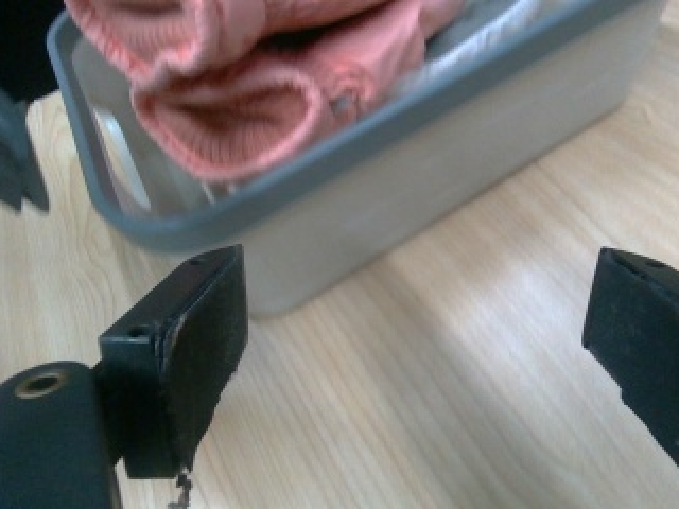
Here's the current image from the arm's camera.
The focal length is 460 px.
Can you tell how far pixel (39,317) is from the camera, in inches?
10.3 in
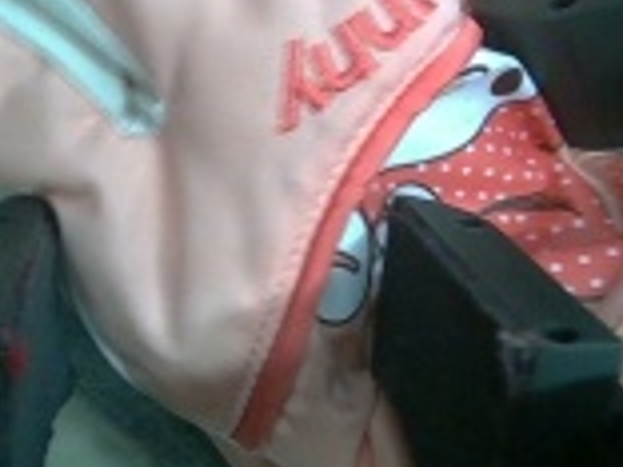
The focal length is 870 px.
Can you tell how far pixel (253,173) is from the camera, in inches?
3.8 in
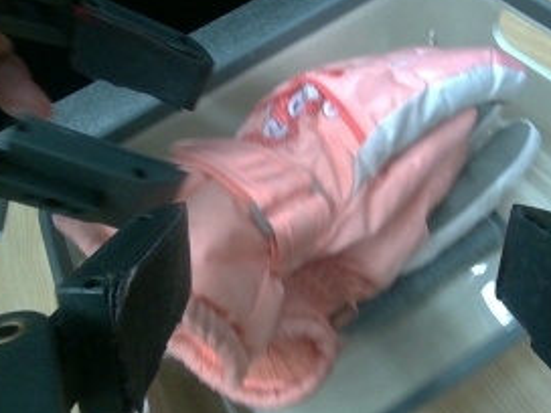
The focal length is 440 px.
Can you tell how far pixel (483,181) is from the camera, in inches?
8.1 in
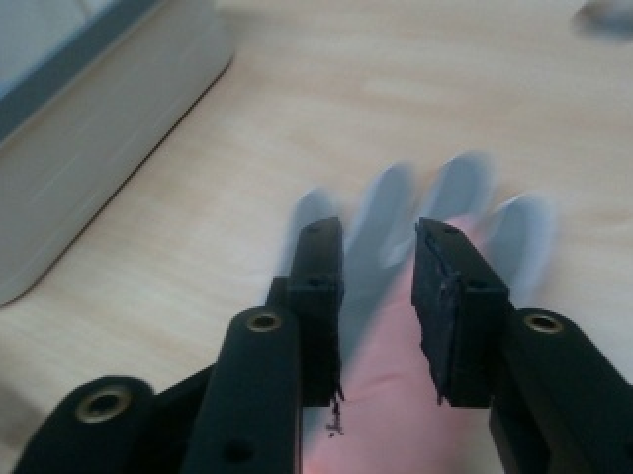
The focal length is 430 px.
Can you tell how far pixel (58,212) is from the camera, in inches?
9.7 in
